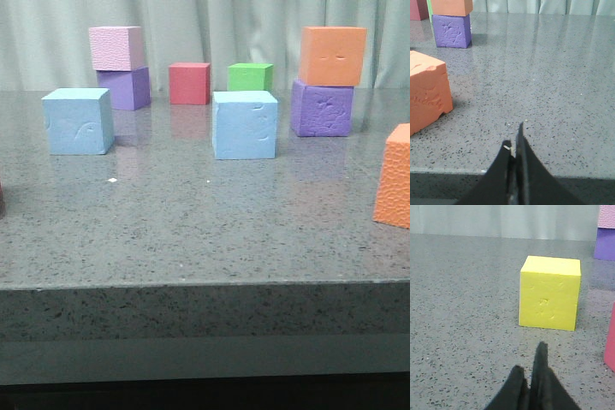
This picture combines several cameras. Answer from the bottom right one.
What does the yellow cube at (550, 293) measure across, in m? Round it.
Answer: 0.06 meters
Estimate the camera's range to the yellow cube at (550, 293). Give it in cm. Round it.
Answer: 31 centimeters
